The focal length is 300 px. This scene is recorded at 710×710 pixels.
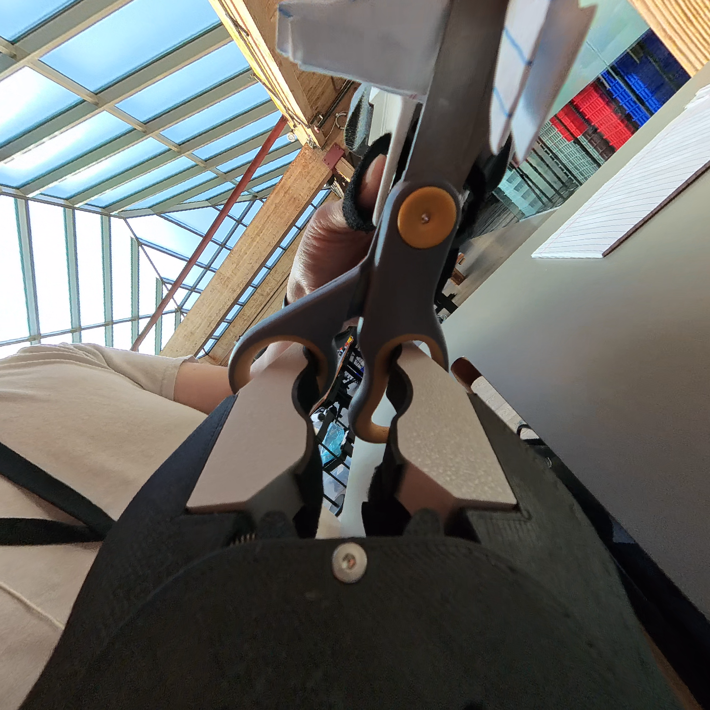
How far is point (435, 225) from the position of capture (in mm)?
93

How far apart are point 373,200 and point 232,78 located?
18.803 ft

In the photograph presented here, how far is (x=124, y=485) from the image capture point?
0.917ft

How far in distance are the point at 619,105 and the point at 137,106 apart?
555.1 centimetres

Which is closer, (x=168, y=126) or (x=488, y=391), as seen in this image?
(x=488, y=391)

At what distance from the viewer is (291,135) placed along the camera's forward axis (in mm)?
4343

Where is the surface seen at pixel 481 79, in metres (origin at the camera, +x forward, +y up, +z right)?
(0.079, 0.073, 0.034)

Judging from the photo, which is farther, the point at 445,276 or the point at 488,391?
the point at 488,391

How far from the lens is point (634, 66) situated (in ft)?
7.16

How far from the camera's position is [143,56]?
337.1 cm

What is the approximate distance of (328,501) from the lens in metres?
2.54

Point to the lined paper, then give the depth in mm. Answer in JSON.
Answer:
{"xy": [357, 42], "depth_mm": 75}

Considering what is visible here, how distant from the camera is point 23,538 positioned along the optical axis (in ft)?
0.74

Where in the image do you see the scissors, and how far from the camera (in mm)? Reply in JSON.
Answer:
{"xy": [426, 217], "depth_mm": 92}

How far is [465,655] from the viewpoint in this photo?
0.04m

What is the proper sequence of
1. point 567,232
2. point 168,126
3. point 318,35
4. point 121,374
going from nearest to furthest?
point 318,35 → point 567,232 → point 121,374 → point 168,126

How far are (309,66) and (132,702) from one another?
0.411 ft

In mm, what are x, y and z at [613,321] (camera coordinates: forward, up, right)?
(177, 20, 153)

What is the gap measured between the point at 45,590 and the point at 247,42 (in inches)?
161.49
